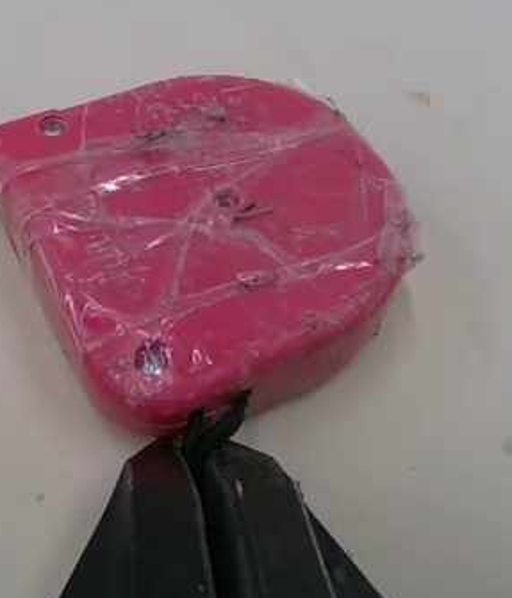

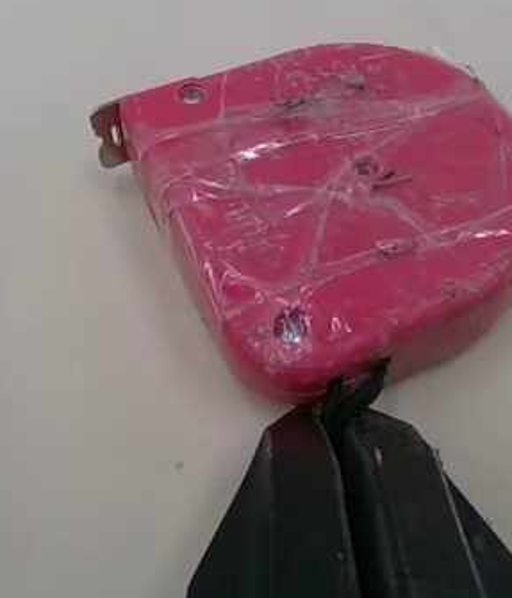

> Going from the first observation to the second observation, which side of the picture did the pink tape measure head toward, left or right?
right
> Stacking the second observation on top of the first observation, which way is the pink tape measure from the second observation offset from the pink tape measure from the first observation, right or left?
right
